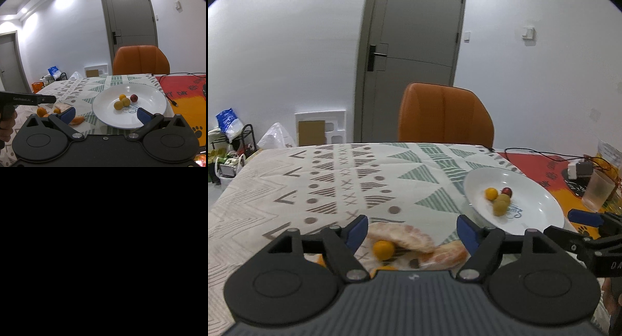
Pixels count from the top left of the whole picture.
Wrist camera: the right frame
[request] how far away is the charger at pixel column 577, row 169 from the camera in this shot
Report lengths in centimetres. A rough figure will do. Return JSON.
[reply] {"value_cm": 48}
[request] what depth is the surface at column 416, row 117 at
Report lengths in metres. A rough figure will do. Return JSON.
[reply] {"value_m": 0.69}
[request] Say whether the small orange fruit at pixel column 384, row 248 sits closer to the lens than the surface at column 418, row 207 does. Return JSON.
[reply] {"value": true}
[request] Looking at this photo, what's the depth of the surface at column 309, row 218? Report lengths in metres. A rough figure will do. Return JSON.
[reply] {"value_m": 0.24}
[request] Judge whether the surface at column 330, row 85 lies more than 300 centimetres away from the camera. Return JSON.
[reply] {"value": false}
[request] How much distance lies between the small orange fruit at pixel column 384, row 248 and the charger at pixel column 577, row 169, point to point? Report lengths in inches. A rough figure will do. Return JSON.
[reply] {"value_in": 26}
